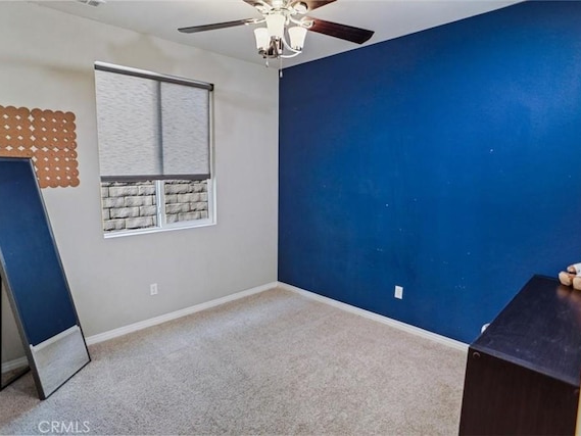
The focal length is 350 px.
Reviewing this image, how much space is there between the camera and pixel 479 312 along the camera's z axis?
9.10 ft

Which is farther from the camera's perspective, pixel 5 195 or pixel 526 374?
pixel 5 195

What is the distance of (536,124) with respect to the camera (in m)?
2.39

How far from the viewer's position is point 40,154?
242 cm

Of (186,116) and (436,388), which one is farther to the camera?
(186,116)

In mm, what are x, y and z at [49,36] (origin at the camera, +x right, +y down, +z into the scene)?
(-1709, -1288, 2401)

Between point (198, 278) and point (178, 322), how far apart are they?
0.47m

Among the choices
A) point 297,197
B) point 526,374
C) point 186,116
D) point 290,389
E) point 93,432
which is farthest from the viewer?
point 297,197

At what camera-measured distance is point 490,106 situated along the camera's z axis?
2572mm

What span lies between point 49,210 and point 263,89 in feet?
7.99

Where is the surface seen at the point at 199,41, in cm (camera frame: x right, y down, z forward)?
(-80, -155, 303)

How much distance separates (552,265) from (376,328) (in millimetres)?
1446

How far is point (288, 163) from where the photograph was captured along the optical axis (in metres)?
4.03

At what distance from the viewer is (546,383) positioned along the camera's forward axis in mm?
1159

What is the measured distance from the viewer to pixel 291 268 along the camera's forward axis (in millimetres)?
4144

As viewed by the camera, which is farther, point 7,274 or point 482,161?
point 482,161

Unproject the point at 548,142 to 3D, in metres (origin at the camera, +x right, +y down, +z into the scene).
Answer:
(1.69, -0.50, 2.36)

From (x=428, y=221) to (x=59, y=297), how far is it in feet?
9.45

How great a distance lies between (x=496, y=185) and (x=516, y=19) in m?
1.11

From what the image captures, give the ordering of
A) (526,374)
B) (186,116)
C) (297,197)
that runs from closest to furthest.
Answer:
(526,374)
(186,116)
(297,197)

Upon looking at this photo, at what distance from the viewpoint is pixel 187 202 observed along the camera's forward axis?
348 cm

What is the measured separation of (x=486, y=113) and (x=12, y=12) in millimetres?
3344

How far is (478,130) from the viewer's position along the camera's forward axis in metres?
2.64
